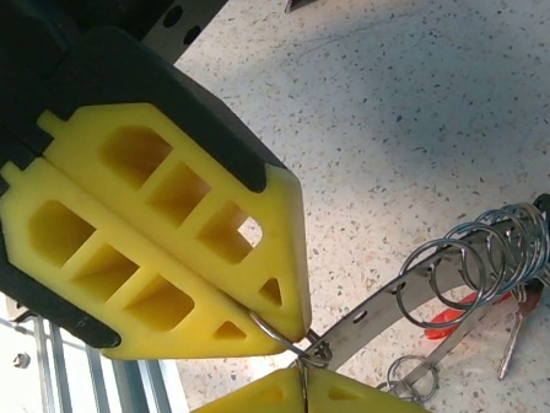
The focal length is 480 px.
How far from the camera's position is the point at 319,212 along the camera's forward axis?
28.4 centimetres

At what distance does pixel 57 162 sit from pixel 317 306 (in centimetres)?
19.6

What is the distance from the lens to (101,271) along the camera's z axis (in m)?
0.096

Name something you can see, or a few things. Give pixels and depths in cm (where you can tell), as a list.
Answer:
- keyring [392, 312]
- dark key [511, 347]: 20.8 cm

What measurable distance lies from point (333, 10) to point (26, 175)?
30.2cm

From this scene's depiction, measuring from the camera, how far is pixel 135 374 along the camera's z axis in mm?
303

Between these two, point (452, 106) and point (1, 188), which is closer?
point (1, 188)

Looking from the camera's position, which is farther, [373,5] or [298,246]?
[373,5]

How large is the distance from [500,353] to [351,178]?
0.123 meters

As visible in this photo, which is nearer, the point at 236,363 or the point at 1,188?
the point at 1,188

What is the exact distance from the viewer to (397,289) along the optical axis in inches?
4.83

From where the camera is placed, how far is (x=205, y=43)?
397 mm

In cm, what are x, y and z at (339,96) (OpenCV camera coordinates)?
(4.2, -7.1, 31.0)

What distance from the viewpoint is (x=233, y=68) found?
369 millimetres

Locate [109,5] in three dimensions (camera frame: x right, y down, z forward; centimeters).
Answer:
(-3.6, -4.4, 10.9)

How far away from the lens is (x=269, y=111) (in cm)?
33.4

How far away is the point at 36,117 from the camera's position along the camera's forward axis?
0.083m

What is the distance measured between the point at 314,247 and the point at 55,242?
0.641 ft
